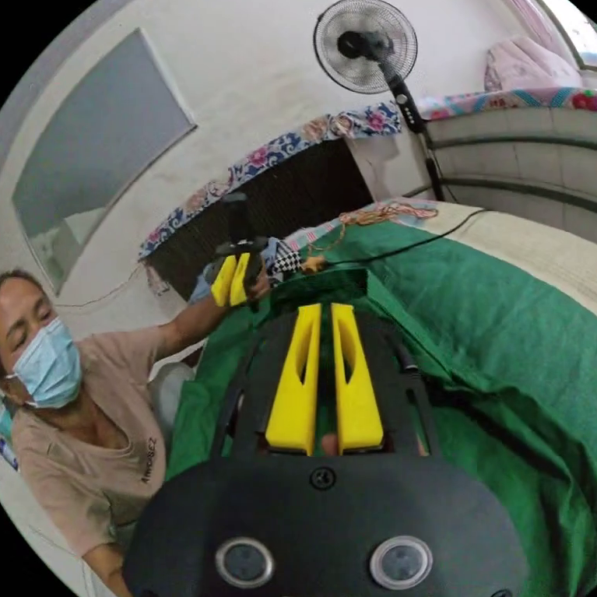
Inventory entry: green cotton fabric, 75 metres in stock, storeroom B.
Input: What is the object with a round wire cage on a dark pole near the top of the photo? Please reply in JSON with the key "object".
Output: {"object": "electric fan"}
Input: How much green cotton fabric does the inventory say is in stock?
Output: The inventory lists 75 metres of green cotton fabric in stock.
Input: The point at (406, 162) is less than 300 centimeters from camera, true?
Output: yes
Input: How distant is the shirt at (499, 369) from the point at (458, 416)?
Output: 8.7 centimeters
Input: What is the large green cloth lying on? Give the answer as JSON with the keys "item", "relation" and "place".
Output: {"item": "green cloth", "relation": "on", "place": "bed"}
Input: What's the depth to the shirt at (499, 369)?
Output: 18.4 centimeters
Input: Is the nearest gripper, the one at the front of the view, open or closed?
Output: Slightly open
